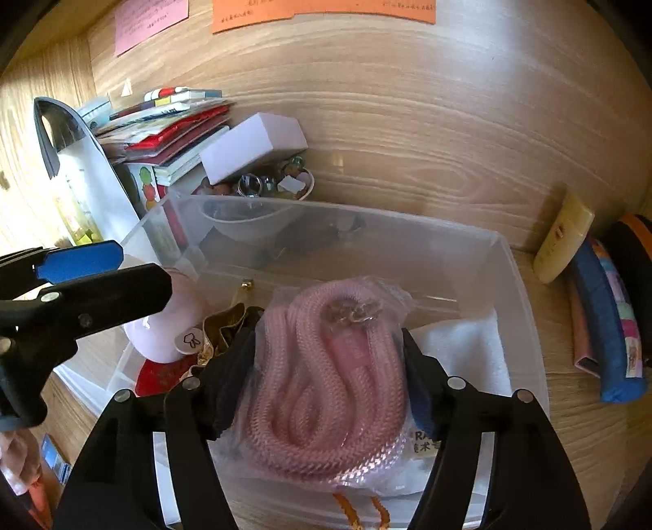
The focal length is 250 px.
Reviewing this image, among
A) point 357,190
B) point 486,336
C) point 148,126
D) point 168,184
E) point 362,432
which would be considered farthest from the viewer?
point 357,190

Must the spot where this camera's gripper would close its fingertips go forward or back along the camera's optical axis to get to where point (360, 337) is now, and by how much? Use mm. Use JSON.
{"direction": "back", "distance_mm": 24}

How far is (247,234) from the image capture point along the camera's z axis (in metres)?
0.19

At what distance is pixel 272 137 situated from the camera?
0.17m

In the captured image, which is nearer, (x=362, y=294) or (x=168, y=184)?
(x=362, y=294)

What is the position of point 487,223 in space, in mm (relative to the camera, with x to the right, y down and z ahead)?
(180, -52, 228)

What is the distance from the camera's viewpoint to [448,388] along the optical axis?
2.73 inches

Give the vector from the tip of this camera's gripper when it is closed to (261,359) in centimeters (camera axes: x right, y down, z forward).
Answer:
(-2.7, 0.1, -2.9)

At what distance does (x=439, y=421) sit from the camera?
0.06 meters

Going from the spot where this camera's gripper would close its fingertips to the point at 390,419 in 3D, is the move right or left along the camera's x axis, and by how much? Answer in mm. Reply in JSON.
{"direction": "right", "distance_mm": 23}

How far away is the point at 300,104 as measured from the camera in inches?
7.81

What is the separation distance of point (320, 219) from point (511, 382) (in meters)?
0.15

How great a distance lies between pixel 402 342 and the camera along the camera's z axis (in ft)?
0.33

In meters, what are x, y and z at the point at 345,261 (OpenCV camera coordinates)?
(0.017, -0.007, 0.184)

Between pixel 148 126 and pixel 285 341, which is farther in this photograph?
pixel 148 126

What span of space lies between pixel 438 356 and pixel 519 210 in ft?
0.69

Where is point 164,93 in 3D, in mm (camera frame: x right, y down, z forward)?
(-174, -195, 183)

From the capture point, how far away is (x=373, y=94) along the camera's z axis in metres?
0.18

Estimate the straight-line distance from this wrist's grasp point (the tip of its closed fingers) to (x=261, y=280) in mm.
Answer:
99

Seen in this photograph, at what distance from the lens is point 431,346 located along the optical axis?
0.11 meters

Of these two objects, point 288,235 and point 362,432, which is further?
point 288,235

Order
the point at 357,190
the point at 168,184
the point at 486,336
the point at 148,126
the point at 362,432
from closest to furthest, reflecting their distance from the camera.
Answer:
1. the point at 362,432
2. the point at 486,336
3. the point at 148,126
4. the point at 168,184
5. the point at 357,190

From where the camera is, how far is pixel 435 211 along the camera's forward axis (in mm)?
241

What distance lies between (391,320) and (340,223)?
0.250 feet

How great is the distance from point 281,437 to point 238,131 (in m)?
0.20

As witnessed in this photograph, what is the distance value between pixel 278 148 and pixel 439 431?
7.69 inches

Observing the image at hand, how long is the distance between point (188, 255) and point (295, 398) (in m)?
0.17
